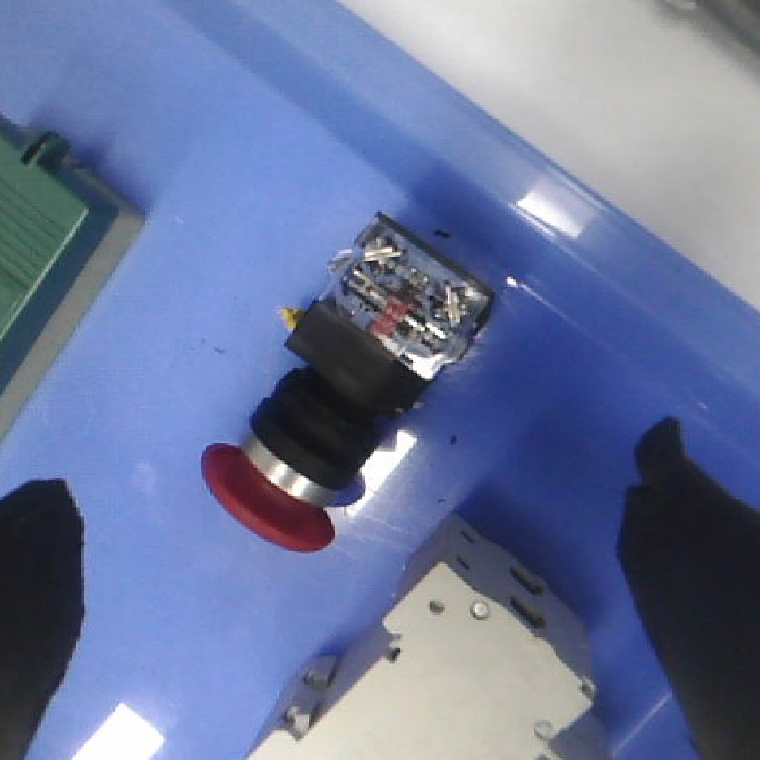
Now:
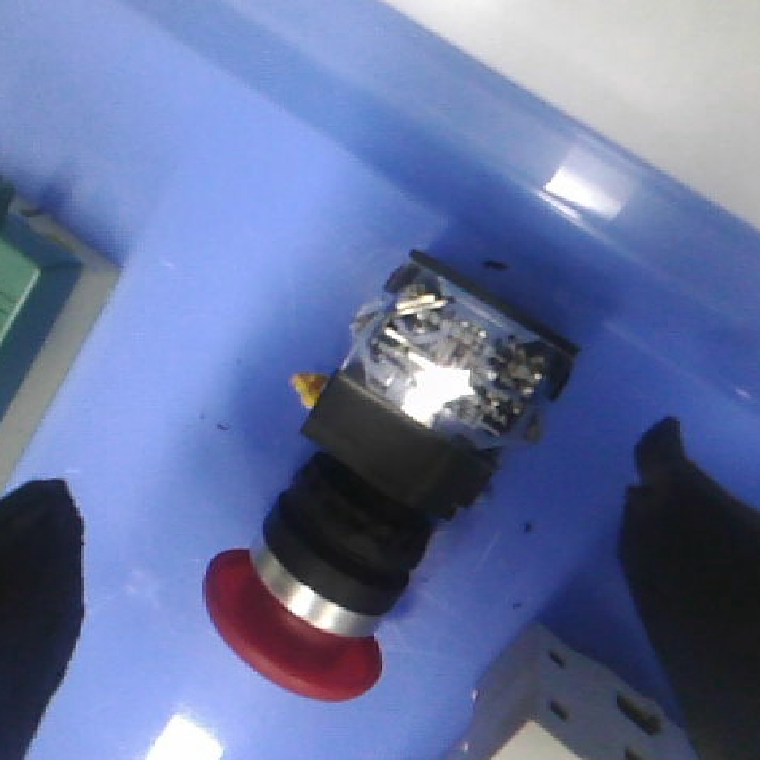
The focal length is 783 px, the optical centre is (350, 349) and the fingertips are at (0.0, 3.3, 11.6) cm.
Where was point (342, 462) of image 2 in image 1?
[314, 371]
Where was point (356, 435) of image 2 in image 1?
[326, 350]
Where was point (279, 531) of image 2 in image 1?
[263, 420]
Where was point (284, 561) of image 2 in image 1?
[266, 443]
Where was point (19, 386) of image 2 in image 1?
[60, 303]
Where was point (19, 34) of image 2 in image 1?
[72, 21]
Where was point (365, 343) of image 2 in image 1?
[338, 280]
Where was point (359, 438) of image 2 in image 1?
[328, 353]
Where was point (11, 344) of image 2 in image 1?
[60, 267]
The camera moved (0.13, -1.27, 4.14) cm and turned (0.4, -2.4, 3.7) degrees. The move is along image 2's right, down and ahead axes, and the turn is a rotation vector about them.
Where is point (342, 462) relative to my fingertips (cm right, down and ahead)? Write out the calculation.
Match in image 1: (314, 371)
Lens distortion: small
With the camera's turn undone = (314, 371) rotated by (-0.4, 2.4, -3.7) degrees = (348, 378)
Disparity in y = 378 - 462 = -84 px
Pixels from centre = 378 - 349 = 29 px
Depth = (focal length * move down - pixels from centre * move ahead) / disparity = (783 * (-1.27) - 29 * 4.14) / (-84) = (-994.41 - 120.06) / (-84) = -1114.47 / (-84) = 13.3 cm
Right of the camera = (x - centre x) * depth / focal length = (342 - 350) * 13.3 / 783 = -0.1 cm
Down from the camera = (y - centre y) * depth / focal length = (462 - 349) * 13.3 / 783 = 1.9 cm
From the fingertips = (right, down, depth) - fingertips = (-0.1, 1.9, 13.3) - (0.0, 3.3, 11.6) = (-0.1, -1.4, 1.7) cm
Between the fingers? no
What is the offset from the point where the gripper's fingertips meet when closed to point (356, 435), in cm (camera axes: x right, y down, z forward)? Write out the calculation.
Match in image 1: (326, 350)
Lens distortion: small
With the camera's turn undone = (326, 350) rotated by (-0.4, 2.4, -3.7) degrees = (359, 356)
Disparity in y = 356 - 435 = -79 px
Pixels from centre = 356 - 349 = 7 px
Depth = (focal length * move down - pixels from centre * move ahead) / disparity = (783 * (-1.27) - 7 * 4.14) / (-79) = (-994.41 - 28.98) / (-79) = -1023.39 / (-79) = 13.0 cm
Right of the camera = (x - centre x) * depth / focal length = (356 - 350) * 13.0 / 783 = 0.1 cm
Down from the camera = (y - centre y) * depth / focal length = (435 - 349) * 13.0 / 783 = 1.4 cm
From the fingertips = (right, down, depth) - fingertips = (0.1, 1.4, 13.0) - (0.0, 3.3, 11.6) = (0.1, -1.9, 1.4) cm
Between the fingers? no
